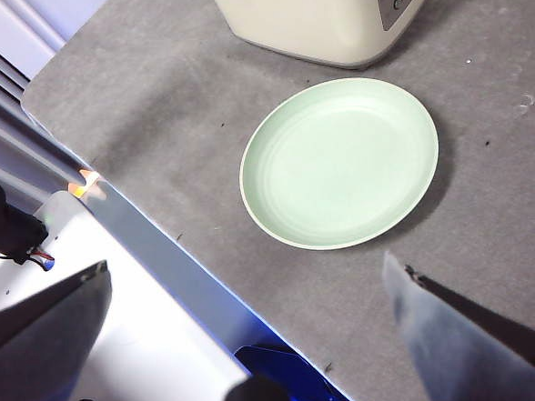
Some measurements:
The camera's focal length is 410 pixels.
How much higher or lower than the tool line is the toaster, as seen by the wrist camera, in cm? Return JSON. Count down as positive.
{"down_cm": -8.3}
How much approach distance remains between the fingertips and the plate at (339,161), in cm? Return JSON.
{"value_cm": 29.3}
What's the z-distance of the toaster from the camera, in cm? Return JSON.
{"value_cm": 40.5}
